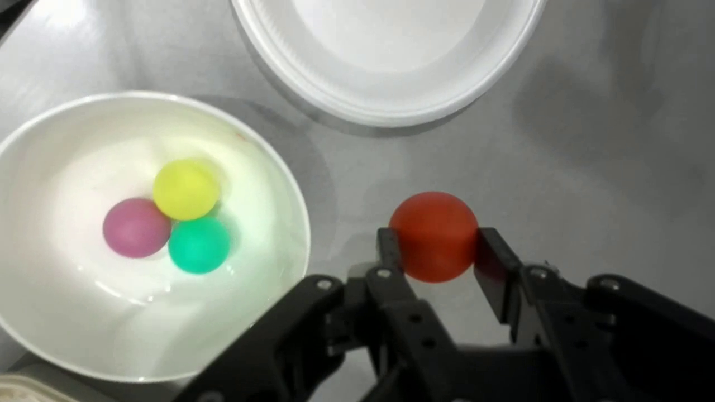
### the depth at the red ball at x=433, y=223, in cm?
16.2 cm

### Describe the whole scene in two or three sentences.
A black gripper holds a red-orange ball above a grey surface. To the left is a white bowl with a yellow, a pinkish-purple and a green ball in it. A white plate is partly visible at the top of the view.

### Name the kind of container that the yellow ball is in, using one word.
Bowl

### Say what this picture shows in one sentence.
A robot gripper is grasping a ball near a white bowl of colourful balls and a white plate.

